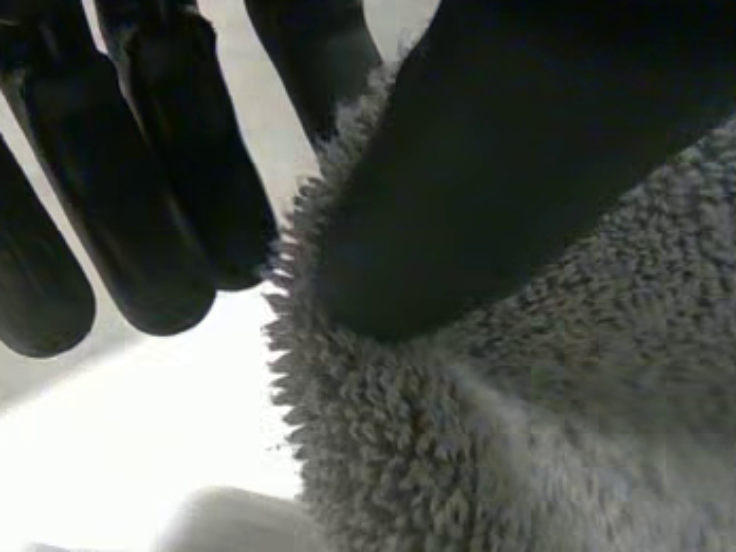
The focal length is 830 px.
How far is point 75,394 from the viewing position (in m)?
0.631

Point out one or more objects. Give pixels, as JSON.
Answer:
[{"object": "fluffy towel", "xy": [641, 525]}]

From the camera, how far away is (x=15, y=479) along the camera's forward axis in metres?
0.500

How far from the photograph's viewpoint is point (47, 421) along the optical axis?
0.589 m

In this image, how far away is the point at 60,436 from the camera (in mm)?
558

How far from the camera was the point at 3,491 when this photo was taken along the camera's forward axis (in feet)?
1.596
